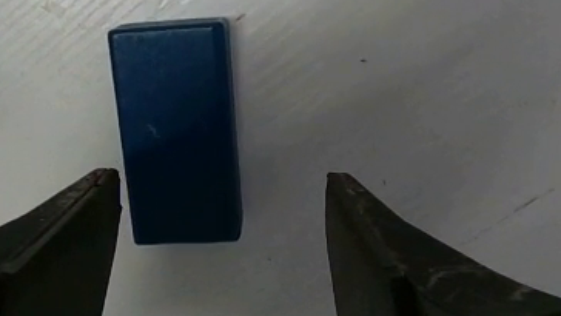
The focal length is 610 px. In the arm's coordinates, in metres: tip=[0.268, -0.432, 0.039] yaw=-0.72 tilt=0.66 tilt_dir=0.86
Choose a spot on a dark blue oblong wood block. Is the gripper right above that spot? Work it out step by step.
Dark blue oblong wood block: pixel (173, 127)
Spot straight below the gripper: (221, 171)
Gap right in the picture ≈ -0.013 m
Gap up in the picture ≈ 0.013 m
Picture right, in the arm's axes = (cos(yaw), sin(yaw)) = (cos(-0.72), sin(-0.72)) = (0.752, -0.659)
Picture up, in the arm's axes = (-sin(yaw), cos(yaw)) = (0.659, 0.752)
Move = gap right · picture right + gap up · picture up = -0.013 · (0.752, -0.659) + 0.013 · (0.659, 0.752) = (-0.001, 0.018) m
New position = tip + move = (0.268, -0.432) + (-0.001, 0.018) = (0.267, -0.414) m
Length of the move = √((-0.001)² + 0.018²) = 0.018 m
Lined up (within 0.02 m)? 0.018 < 0.02, so yes
